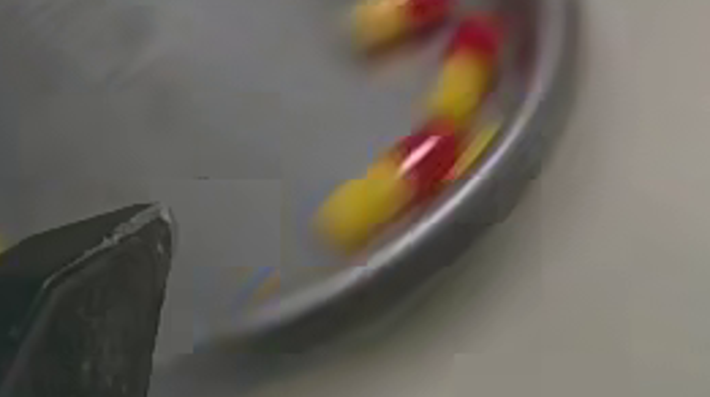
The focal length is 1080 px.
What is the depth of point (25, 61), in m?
0.17
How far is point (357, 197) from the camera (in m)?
0.15
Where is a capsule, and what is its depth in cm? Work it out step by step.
Pixel: (414, 169)
Opposite edges: (328, 236), (462, 134)
Size in the image = sqrt((462 - 328)^2 + (236 - 134)^2) = 168 px
Physical size ≈ 2.4 cm
Depth = focal length * physical size / size in the image = 1080 * 2.4 / 168 = 15.4 cm
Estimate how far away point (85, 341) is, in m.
0.08
